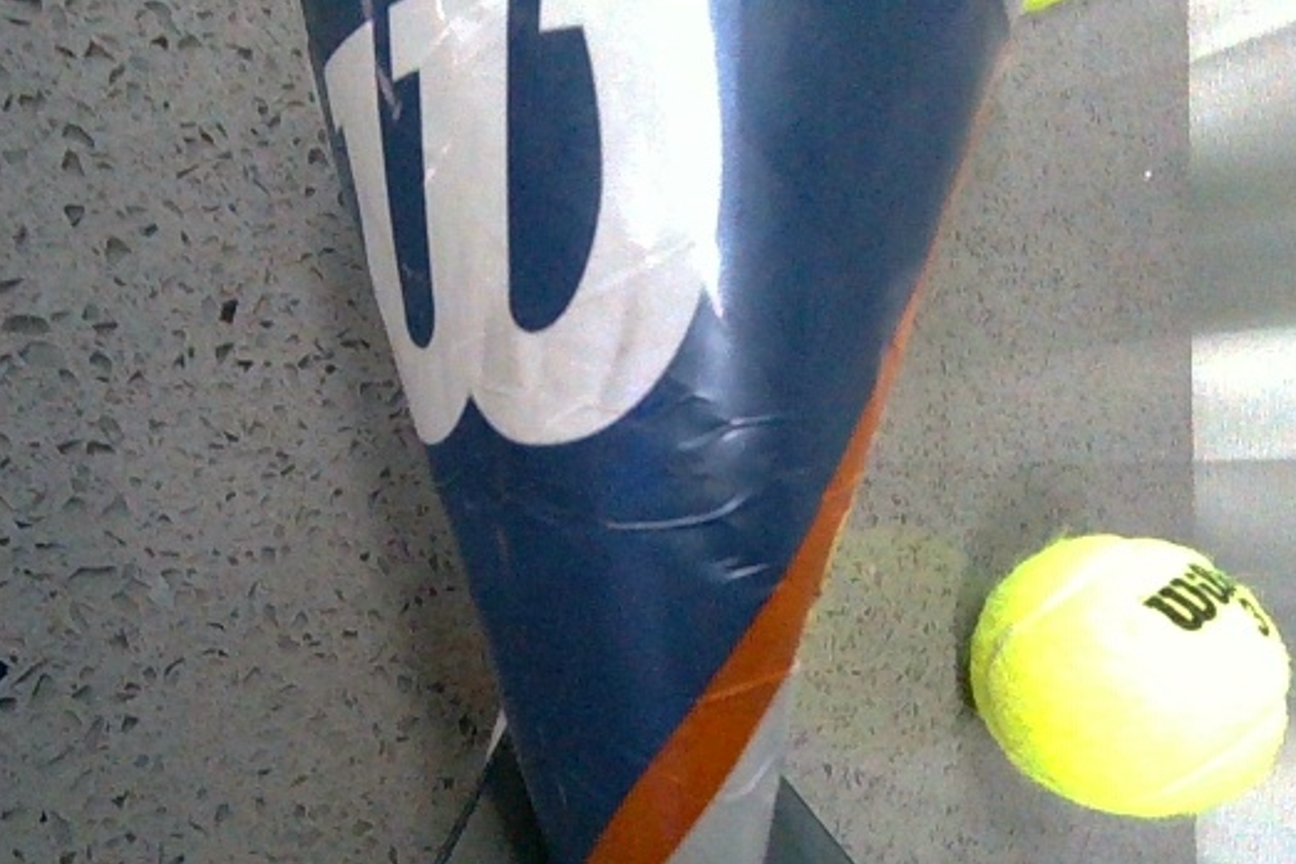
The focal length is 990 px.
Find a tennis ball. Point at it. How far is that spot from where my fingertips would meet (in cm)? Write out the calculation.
Where the fingertips would meet: pixel (585, 710), depth ≈ 10.0 cm
Tennis ball: pixel (1128, 669), depth ≈ 21.7 cm
Ahead = object depth − fingertip depth = 21.7 − 10.0 = 11.7 cm
Right of the fingertips ≈ 13.0 cm
Down from the fingertips ≈ 1.7 cm
Total distance = √(ahead² + right² + down²) = √(11.7² + 13.0² + 1.7²) = 17.6 cm
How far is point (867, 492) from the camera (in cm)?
22.7
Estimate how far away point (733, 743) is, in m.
0.063
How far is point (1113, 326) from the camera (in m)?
0.323
